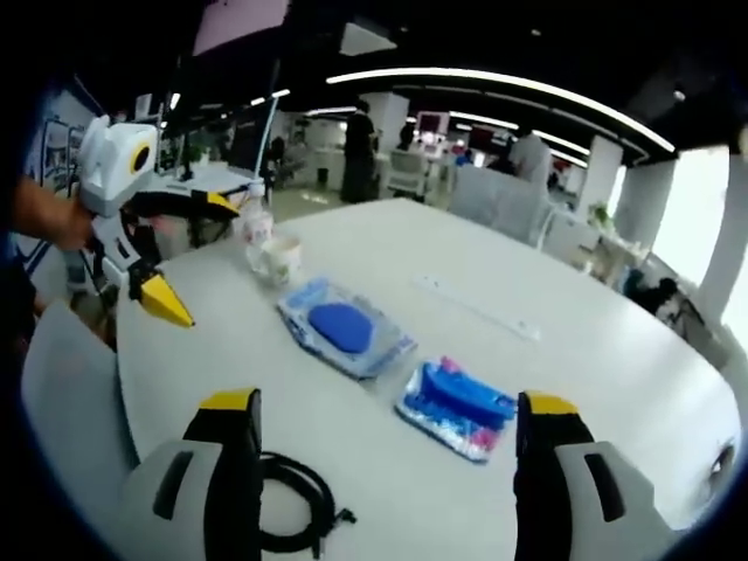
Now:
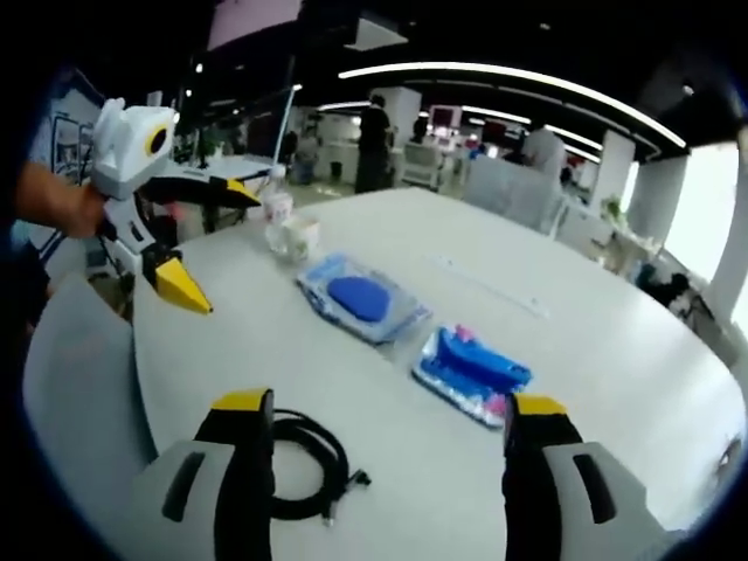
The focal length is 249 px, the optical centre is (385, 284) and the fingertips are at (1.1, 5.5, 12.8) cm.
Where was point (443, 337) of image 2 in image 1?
[427, 372]
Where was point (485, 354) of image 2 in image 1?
[471, 386]
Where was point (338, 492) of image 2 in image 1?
[326, 528]
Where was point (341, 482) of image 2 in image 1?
[328, 519]
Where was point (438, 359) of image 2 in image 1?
[423, 394]
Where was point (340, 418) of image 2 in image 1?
[325, 454]
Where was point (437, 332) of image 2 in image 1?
[421, 367]
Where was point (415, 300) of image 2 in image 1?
[399, 330]
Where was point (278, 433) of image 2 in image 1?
[264, 471]
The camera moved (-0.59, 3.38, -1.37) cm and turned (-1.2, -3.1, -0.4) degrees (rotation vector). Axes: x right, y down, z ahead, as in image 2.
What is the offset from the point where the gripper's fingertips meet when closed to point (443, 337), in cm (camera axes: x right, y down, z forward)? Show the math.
Same point in image 1: (427, 372)
Lens distortion: too large to triangulate
Depth by eye ≈ 28.6 cm
Right of the camera ≈ 6.9 cm
Down from the camera ≈ 6.3 cm
From the fingertips = (right, down, depth) − fingertips = (6.9, 6.3, 28.6) − (1.1, 5.5, 12.8) = (5.8, 0.8, 15.8) cm
Between the fingers? no
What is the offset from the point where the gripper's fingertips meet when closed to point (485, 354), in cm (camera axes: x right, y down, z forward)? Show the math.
Same point in image 1: (471, 386)
Lens distortion: too large to triangulate
Depth by eye ≈ 29.7 cm
Right of the camera ≈ 13.1 cm
Down from the camera ≈ 9.2 cm
From the fingertips = (right, down, depth) − fingertips = (13.1, 9.2, 29.7) − (1.1, 5.5, 12.8) = (12.0, 3.7, 16.9) cm
Between the fingers? no
